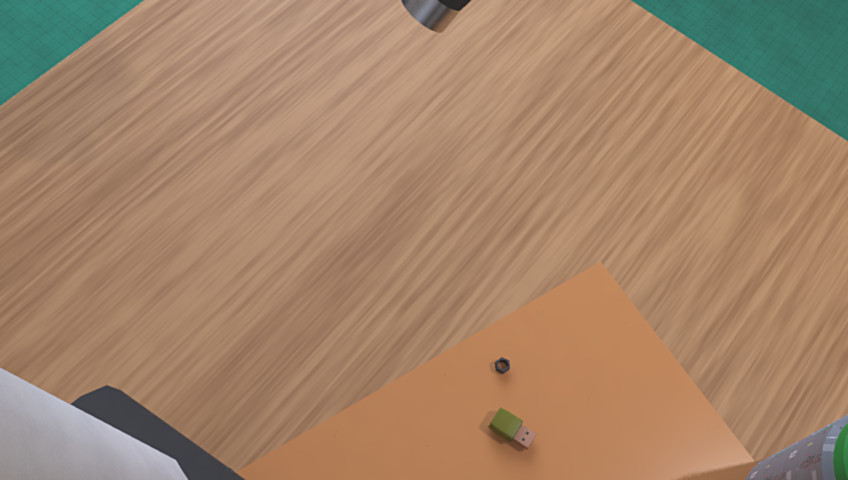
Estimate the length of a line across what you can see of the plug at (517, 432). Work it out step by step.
Physical span ≈ 3.0 cm
Endpoints: (494, 417), (531, 441)
Span in pixels = sqrt((531 - 494)^2 + (441 - 417)^2) = 44 px
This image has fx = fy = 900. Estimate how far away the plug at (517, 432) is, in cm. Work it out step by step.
Distance from the camera = focal length * physical span / span in pixels = 900 * 3.0 / 44 = 61.4 cm
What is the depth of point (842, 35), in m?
1.80
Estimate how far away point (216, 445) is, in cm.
59.1
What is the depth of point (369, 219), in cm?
68.3
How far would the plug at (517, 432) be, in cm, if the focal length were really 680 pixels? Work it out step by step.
Distance from the camera = focal length * physical span / span in pixels = 680 * 3.0 / 44 = 46.4 cm
